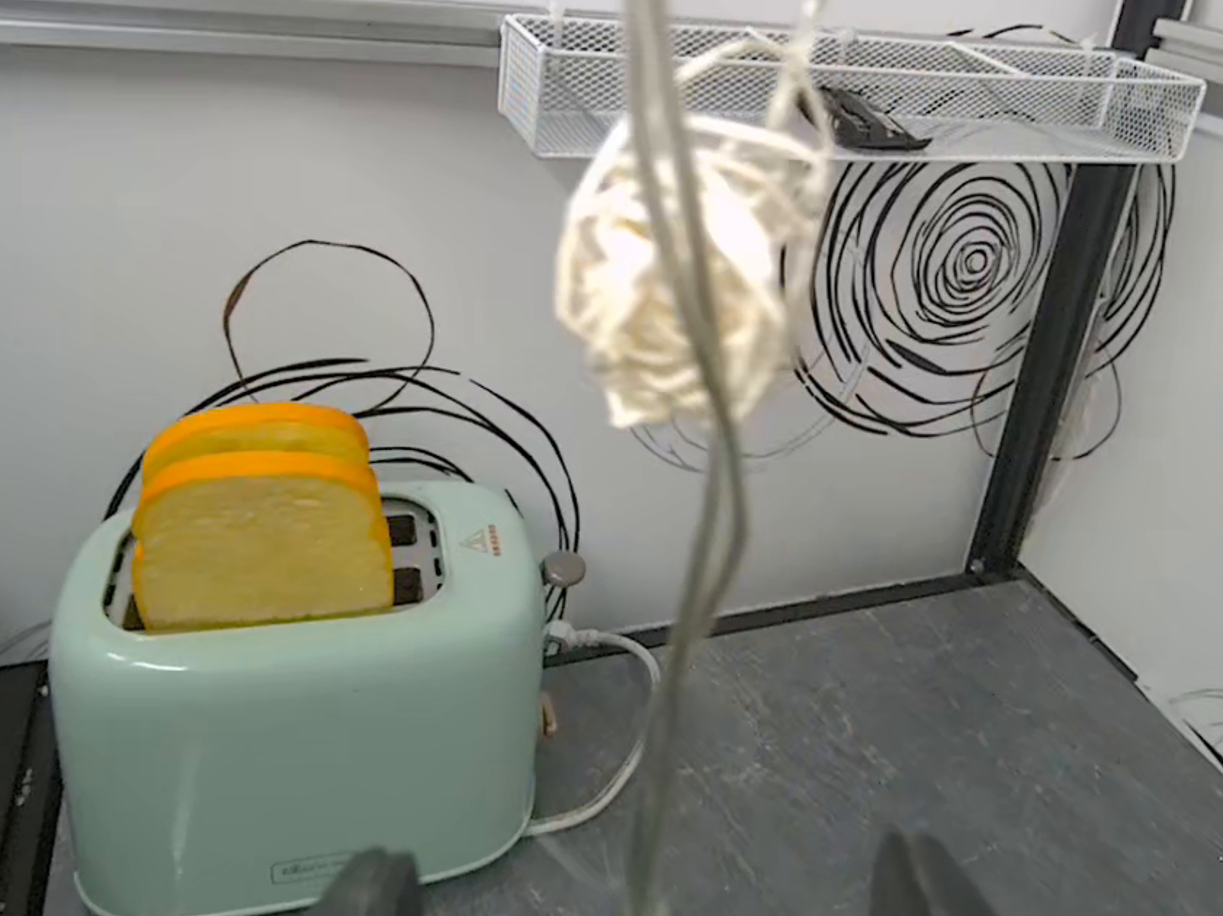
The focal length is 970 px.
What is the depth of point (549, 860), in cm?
53.8
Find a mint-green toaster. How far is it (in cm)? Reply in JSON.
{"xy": [260, 748], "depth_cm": 43.6}
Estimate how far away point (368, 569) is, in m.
0.444
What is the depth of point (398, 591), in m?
0.476
